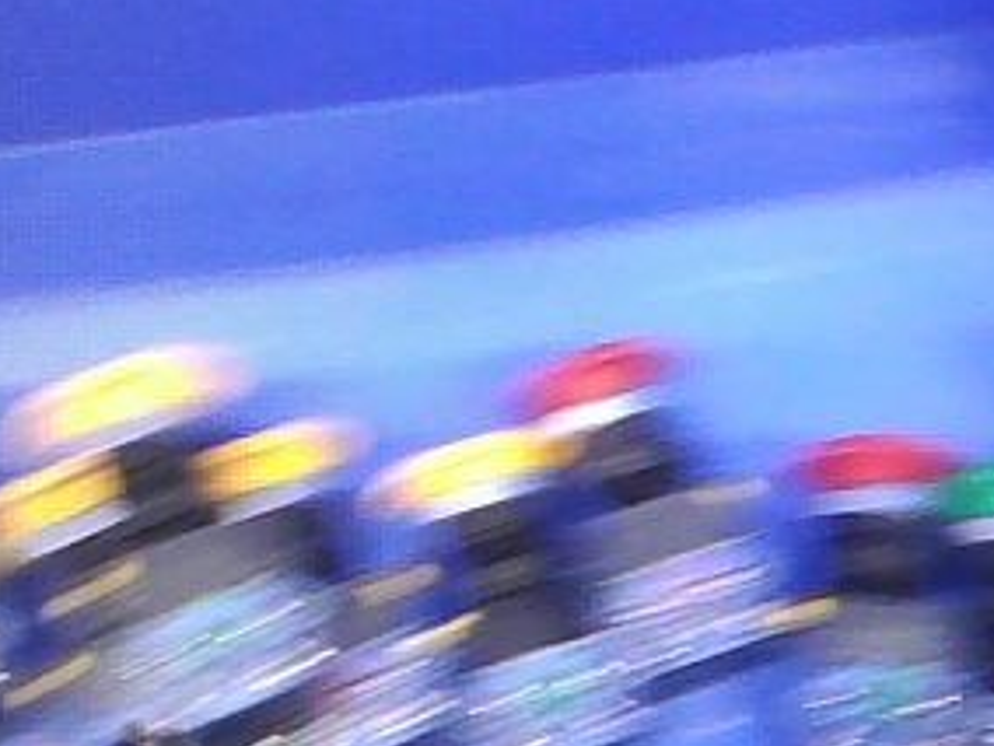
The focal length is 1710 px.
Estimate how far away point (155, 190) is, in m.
0.430
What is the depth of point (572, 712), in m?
0.357
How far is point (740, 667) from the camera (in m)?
0.381
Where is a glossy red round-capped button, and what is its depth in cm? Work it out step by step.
Location: (869, 457)
Opposite edges: (789, 468), (953, 453)
Size in the image = √((953 - 789)² + (468 - 453)²) = 165 px
True size ≈ 3.7 cm
Distance from the camera = focal length × true size / size in the image = 1710 × 3.7 / 165 = 38.3 cm
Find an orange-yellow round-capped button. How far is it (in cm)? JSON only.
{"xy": [169, 383], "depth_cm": 35.0}
